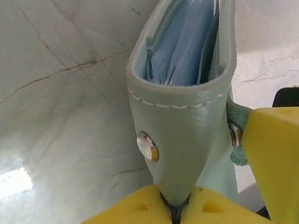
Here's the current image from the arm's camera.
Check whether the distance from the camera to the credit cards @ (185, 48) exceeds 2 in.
yes
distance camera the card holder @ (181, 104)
6.8 cm
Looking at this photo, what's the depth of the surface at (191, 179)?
7.9 cm
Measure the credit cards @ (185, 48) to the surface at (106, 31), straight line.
3.4 cm
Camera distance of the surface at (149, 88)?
6.9 cm
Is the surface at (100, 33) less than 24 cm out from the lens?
yes
